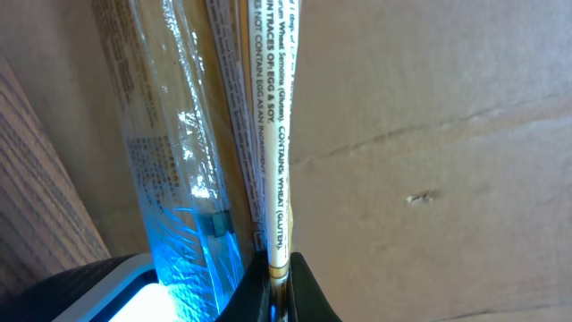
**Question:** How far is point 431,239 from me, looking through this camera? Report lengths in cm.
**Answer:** 19.1 cm from the camera.

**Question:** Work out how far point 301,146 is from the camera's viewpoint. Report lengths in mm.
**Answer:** 188 mm.

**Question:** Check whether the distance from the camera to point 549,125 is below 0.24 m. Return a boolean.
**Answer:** true

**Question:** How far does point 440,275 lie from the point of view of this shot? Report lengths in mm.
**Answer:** About 196 mm from the camera.

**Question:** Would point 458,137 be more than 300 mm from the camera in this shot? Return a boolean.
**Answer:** false

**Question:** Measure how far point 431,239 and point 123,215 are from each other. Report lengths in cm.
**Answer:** They're about 22.1 cm apart.

